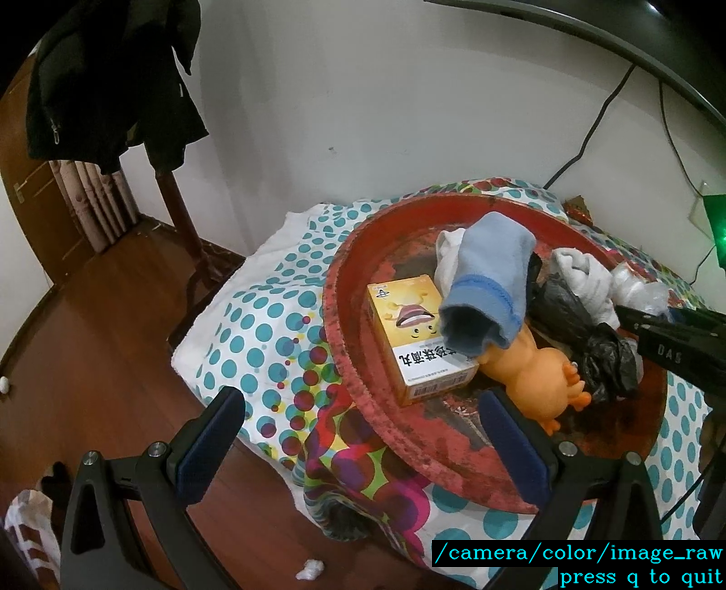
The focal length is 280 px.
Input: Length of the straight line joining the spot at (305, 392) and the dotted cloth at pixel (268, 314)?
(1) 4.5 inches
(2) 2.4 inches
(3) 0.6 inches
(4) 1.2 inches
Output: 1
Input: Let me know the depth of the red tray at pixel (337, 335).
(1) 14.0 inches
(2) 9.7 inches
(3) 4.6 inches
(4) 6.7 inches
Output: 4
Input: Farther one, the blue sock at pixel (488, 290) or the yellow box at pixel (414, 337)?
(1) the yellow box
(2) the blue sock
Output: 1
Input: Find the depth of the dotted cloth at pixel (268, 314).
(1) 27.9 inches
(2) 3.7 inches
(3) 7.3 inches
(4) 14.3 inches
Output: 4
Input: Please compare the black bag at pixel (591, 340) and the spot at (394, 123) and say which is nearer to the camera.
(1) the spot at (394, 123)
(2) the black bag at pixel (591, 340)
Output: 2
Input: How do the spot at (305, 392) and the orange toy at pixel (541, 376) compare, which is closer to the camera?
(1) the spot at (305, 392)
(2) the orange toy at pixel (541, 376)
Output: 2
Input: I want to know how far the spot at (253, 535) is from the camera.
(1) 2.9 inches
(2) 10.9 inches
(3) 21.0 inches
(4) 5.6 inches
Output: 3
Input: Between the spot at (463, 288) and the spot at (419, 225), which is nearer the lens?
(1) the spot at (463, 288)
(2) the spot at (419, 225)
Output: 1
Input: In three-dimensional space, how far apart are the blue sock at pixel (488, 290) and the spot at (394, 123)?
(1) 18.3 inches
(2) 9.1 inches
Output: 1
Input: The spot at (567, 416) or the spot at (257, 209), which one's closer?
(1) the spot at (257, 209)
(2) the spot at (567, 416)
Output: 2
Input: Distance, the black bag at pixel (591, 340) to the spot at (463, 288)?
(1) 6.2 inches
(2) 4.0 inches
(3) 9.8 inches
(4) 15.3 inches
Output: 2
